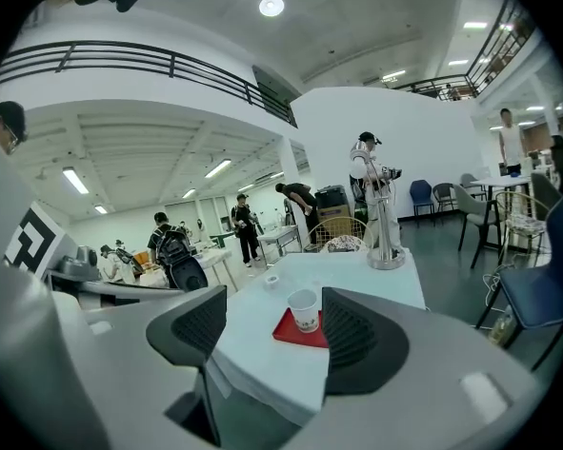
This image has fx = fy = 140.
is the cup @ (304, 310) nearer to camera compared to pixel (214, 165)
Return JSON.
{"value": true}
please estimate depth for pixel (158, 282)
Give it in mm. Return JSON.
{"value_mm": 1360}
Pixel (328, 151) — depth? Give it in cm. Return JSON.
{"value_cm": 291.1}
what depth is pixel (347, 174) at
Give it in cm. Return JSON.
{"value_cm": 278.8}
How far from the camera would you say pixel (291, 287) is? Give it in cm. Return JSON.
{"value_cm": 51.6}
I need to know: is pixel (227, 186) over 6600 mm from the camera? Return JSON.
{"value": false}
